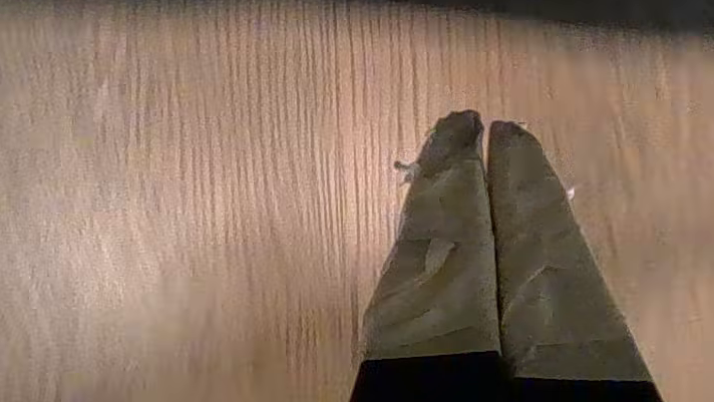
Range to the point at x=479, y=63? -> 326 mm.
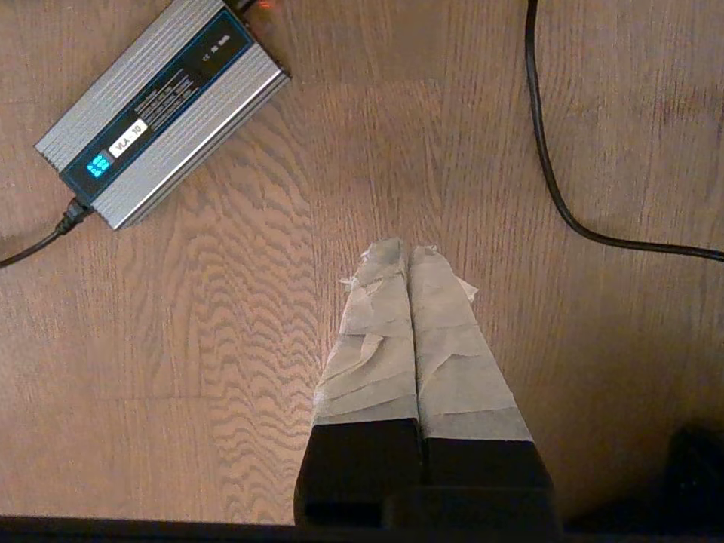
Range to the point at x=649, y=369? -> 546 mm.
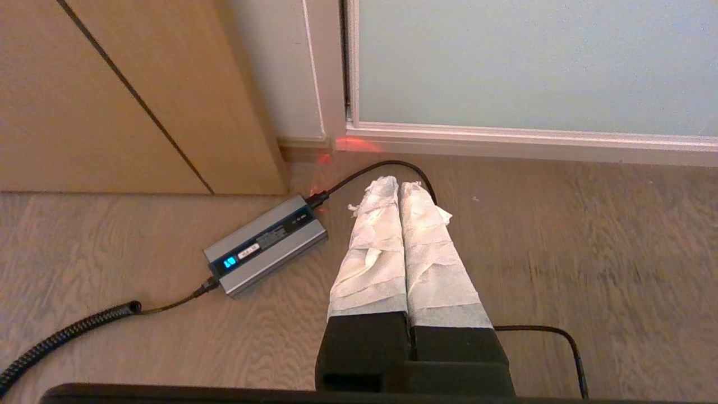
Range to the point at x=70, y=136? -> 596 mm.
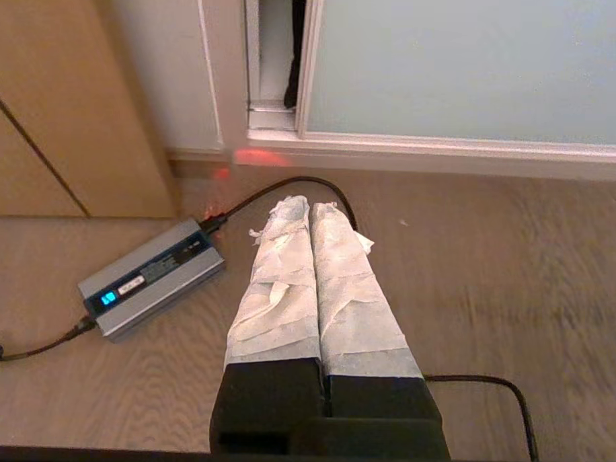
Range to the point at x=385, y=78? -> 692 mm.
